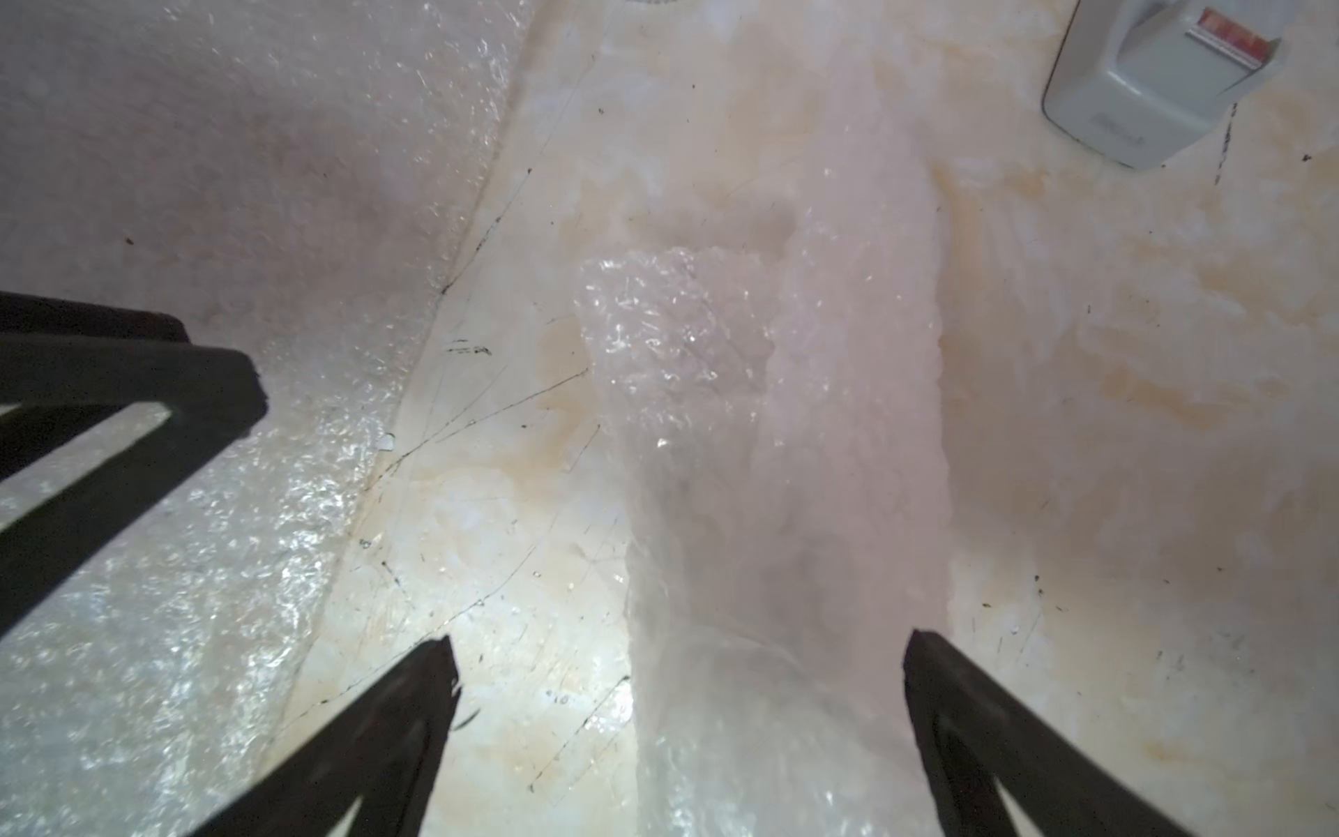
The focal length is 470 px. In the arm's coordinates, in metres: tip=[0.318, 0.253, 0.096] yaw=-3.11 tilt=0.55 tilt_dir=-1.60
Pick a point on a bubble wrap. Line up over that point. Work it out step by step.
Bubble wrap: pixel (244, 155)
Spot straight below the gripper: (664, 574)
Gap right in the picture ≈ -0.162 m
Gap up in the picture ≈ 0.146 m
Picture right, in the arm's axes = (cos(yaw), sin(yaw)) = (cos(-3.11), sin(-3.11)) = (-1.000, -0.032)
Picture up, in the arm's axes = (-sin(yaw), cos(yaw)) = (0.032, -1.000)
Move = gap right × picture right + gap up × picture up = -0.162 × (-1.000, -0.032) + 0.146 × (0.032, -1.000) = (0.167, -0.141) m
Target = tip + move = (0.318, 0.253) + (0.167, -0.141) = (0.485, 0.112) m
Distance to move = √(0.167² + (-0.141)²) = 0.219 m
Lined up already (within 0.02 m)? 0.219 ≥ 0.02, so no
